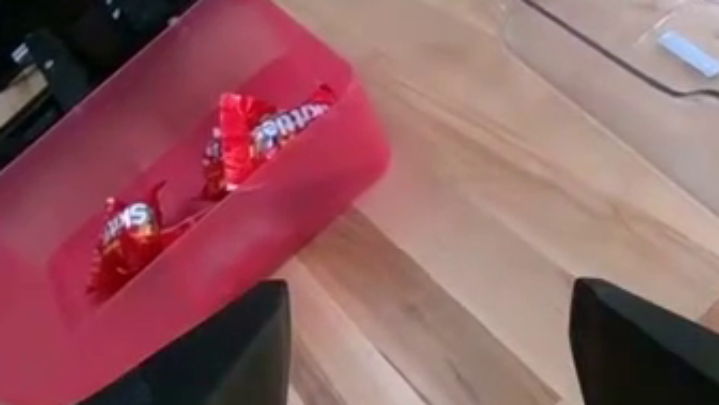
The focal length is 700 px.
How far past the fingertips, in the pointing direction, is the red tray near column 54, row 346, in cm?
Looks like 20.3 cm.
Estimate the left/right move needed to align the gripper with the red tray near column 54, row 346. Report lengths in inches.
Just about 6.8 in left.
